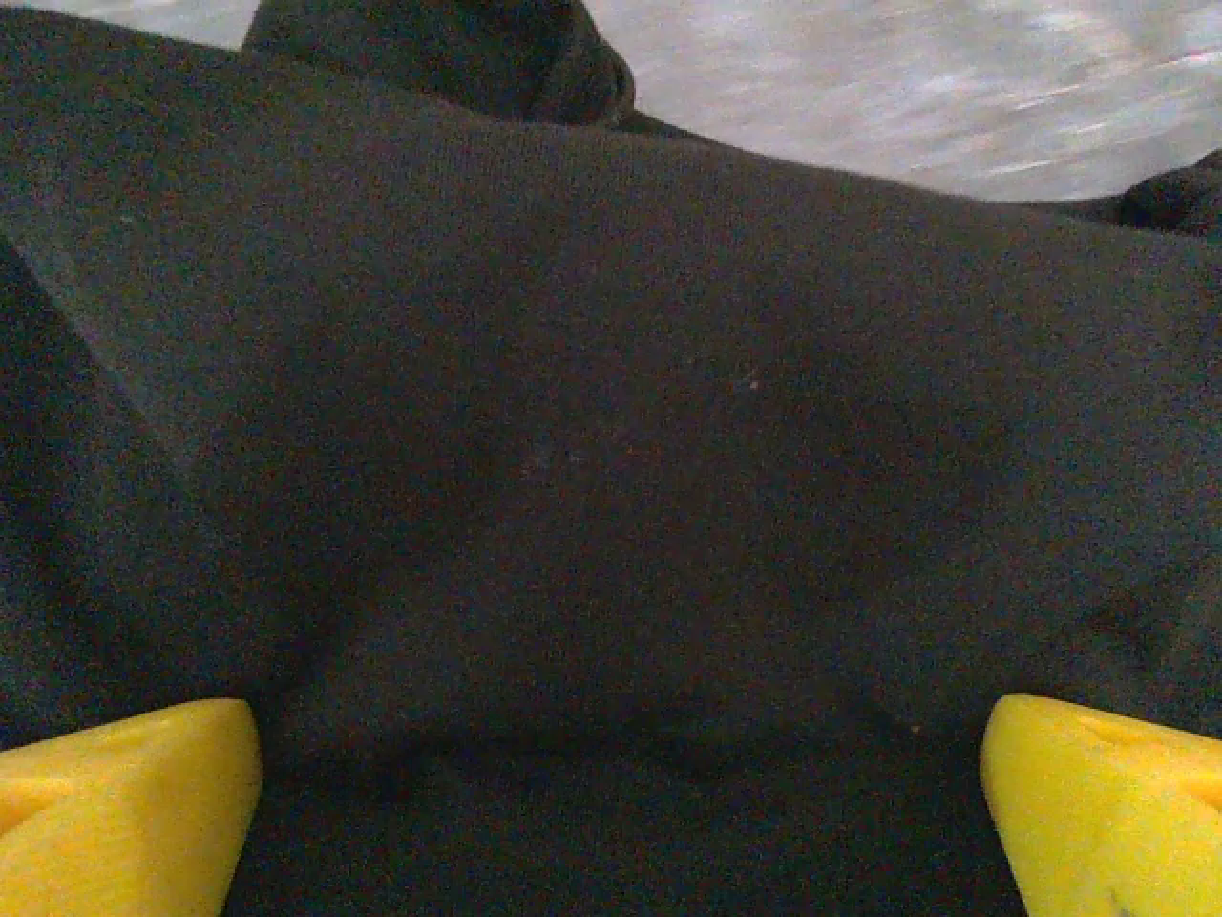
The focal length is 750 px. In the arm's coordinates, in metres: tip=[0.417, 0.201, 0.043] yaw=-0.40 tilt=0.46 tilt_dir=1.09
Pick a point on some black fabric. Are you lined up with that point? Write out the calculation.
Black fabric: pixel (621, 495)
Spot straight below the gripper: (621, 733)
Offset right in the image ≈ 0.000 m
Offset up in the image ≈ 0.030 m
Image right, in the arm's axes = (cos(yaw), sin(yaw)) = (cos(-0.40), sin(-0.40)) = (0.921, -0.389)
Image up, in the arm's axes = (-sin(yaw), cos(yaw)) = (0.389, 0.921)
Move = offset right * image right + offset up * image up = 0.000 * (0.921, -0.389) + 0.030 * (0.389, 0.921) = (0.012, 0.028) m
Target = tip + move = (0.417, 0.201) + (0.012, 0.028) = (0.429, 0.229) m
Length of the move = sqrt(0.012^2 + 0.028^2) = 0.030 m
Lined up (within 0.02 m)? 0.030 >= 0.02, so no
